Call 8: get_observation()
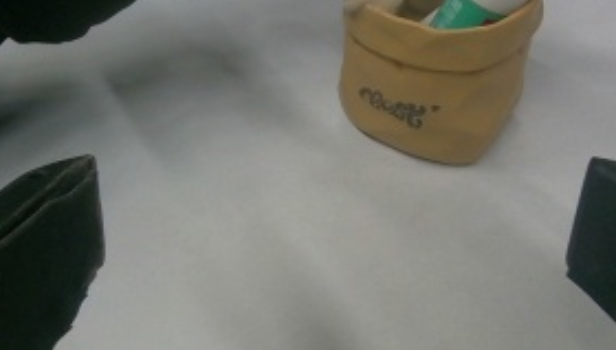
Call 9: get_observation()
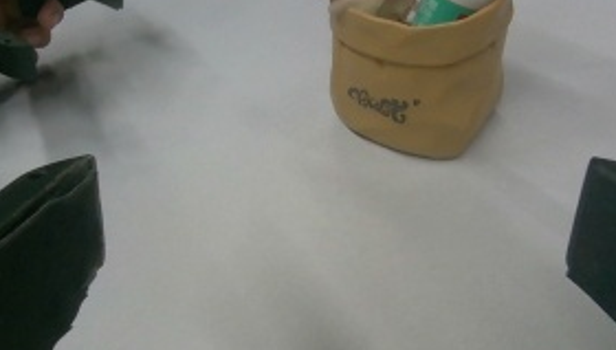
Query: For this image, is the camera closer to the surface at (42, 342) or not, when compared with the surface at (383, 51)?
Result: yes
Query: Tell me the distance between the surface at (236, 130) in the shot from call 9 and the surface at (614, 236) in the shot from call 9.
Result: 9.0 inches
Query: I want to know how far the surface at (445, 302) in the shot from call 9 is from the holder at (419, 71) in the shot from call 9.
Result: 3.6 inches
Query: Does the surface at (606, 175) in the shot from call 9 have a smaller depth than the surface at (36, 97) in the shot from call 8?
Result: yes
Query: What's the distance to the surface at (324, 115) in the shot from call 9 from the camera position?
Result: 10.9 inches
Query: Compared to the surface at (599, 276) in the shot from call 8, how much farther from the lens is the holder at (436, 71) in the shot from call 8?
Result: 4.1 inches
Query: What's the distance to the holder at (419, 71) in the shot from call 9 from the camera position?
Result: 7.8 inches
